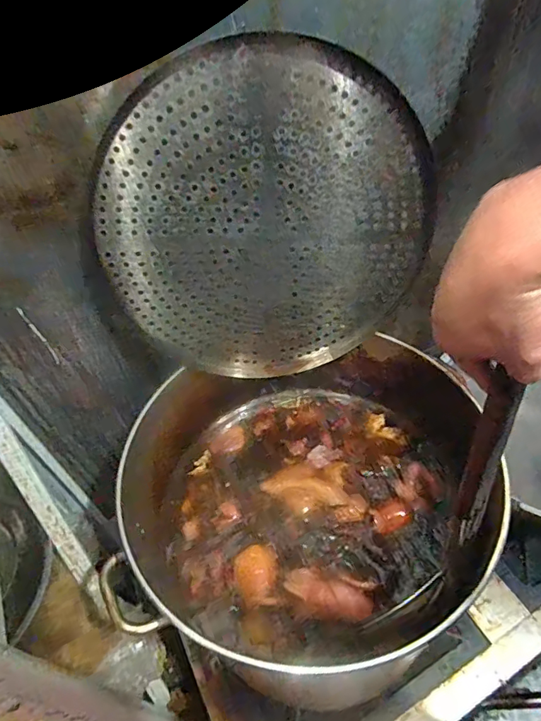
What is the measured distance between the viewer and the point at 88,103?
52.5 centimetres

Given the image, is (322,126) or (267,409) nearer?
(322,126)

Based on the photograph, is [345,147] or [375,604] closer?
[345,147]

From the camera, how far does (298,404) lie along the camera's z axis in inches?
34.96

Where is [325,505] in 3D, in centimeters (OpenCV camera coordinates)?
(9.1, 23.9, 74.8)

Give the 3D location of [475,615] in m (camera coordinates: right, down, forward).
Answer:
(0.415, 0.518, 0.920)

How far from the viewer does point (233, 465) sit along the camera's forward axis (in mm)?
836

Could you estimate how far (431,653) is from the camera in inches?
35.42

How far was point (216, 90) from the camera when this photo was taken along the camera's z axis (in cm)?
51.5

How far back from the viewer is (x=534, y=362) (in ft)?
0.90

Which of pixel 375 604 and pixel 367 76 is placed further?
pixel 375 604

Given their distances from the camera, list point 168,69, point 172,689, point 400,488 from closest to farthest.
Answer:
point 168,69 → point 400,488 → point 172,689

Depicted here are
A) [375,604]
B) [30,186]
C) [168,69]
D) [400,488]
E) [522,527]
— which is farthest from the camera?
[522,527]

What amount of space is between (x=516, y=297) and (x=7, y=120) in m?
0.55

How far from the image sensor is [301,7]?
1.839 ft

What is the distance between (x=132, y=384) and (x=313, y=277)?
1.262ft

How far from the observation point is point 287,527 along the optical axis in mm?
744

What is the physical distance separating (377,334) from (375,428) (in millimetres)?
195

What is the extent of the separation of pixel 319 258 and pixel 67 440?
55.7cm

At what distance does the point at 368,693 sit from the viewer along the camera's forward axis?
862 millimetres

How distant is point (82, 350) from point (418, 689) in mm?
882

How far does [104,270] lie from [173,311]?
11.2 centimetres

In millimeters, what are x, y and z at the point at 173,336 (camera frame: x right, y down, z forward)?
(-153, -37, 712)
